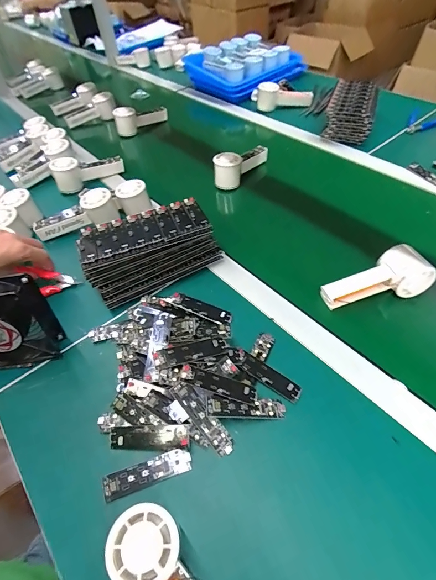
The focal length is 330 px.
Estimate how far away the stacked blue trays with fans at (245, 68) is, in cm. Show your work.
Edges: (194, 87), (289, 47)
Real size ~ 33.6 cm
Size in pixels = sqrt((289 - 194)**2 + (87 - 47)**2) = 103 px
Depth = focal length * real size / size in pixels = 330 * 33.6 / 103 = 107.7 cm
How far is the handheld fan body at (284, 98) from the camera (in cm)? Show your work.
Edges: (256, 97), (313, 96)
Real size ~ 16.3 cm
Size in pixels = sqrt((313 - 256)**2 + (97 - 96)**2) = 57 px
Depth = focal length * real size / size in pixels = 330 * 16.3 / 57 = 94.4 cm
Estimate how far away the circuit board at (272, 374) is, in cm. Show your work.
Edges: (240, 358), (299, 397)
Real size ~ 8.7 cm
Size in pixels = sqrt((299 - 240)**2 + (397 - 358)**2) = 71 px
Depth = focal length * real size / size in pixels = 330 * 8.7 / 71 = 40.4 cm
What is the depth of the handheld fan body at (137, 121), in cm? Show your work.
Edges: (113, 118), (167, 118)
Real size ~ 14.9 cm
Size in pixels = 167 - 113 = 54 px
Depth = focal length * real size / size in pixels = 330 * 14.9 / 54 = 91.1 cm
